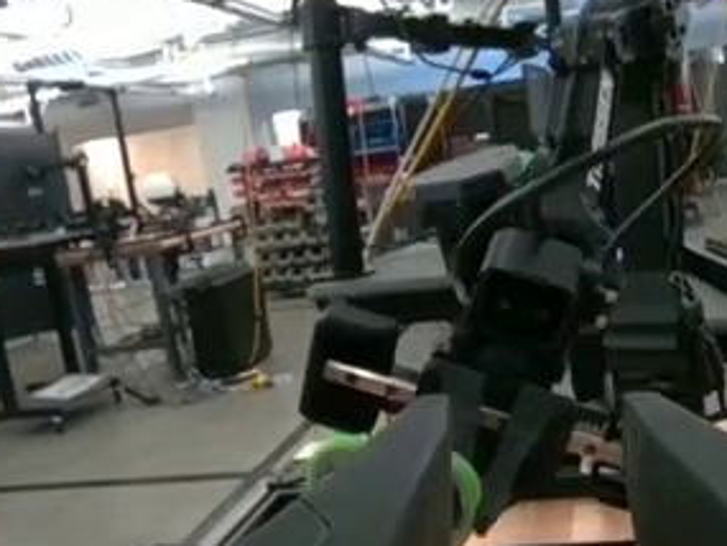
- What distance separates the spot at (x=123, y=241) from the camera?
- roughly 192 in
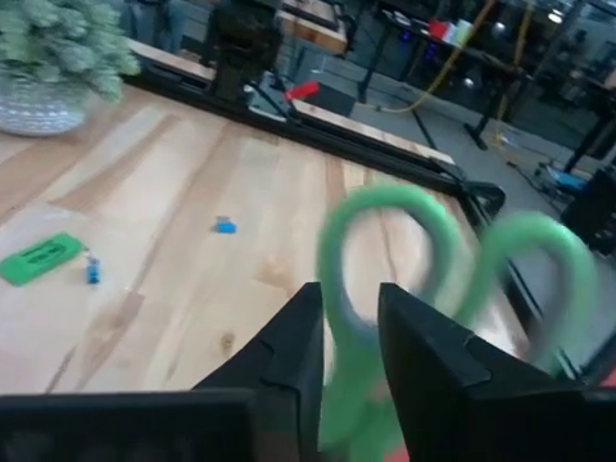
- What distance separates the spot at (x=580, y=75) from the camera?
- roughly 156 in
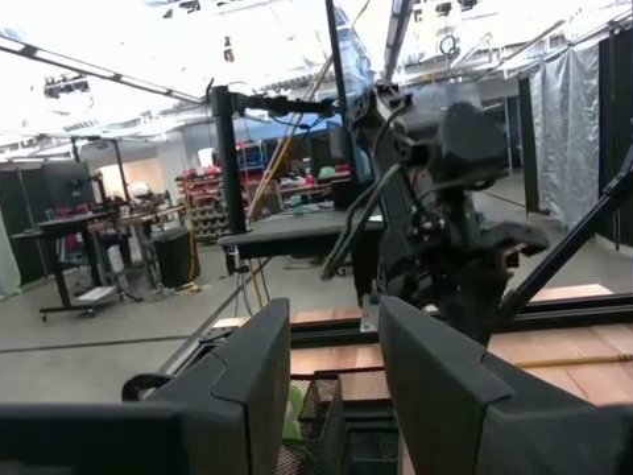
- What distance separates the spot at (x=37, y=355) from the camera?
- roughly 125 in
